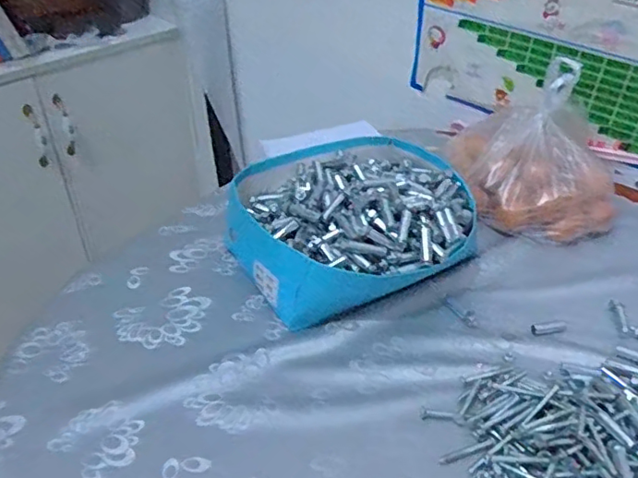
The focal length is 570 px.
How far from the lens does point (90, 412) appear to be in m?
0.549

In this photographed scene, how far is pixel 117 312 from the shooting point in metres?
0.657

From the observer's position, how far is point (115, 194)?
4.605 ft

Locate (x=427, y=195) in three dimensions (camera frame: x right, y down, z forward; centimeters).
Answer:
(12.8, -5.2, 66.9)

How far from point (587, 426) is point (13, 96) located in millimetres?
1150

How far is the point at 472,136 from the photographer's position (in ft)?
2.881

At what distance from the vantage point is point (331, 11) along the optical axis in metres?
1.427

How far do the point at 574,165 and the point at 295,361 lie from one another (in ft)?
1.514

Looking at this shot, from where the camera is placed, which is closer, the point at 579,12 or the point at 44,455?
the point at 44,455

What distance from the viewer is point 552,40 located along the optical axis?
2.836 feet

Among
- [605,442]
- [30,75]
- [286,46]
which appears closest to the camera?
[605,442]

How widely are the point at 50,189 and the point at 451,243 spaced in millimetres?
1016

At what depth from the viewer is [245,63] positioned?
1431 millimetres

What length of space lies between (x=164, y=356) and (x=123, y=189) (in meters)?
0.893

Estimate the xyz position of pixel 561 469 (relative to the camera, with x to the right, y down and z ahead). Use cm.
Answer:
(20.9, 19.8, 48.5)

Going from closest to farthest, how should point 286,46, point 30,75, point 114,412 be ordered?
point 114,412 → point 30,75 → point 286,46

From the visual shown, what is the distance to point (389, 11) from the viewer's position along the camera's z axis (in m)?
1.443

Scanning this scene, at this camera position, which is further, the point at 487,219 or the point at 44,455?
the point at 487,219

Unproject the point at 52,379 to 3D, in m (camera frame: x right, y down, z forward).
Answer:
(-0.267, 0.141, 0.583)

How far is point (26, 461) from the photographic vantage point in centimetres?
50.9

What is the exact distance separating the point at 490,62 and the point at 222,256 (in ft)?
1.844

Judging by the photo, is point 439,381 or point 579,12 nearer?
point 439,381

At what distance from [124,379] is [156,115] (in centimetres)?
93.4
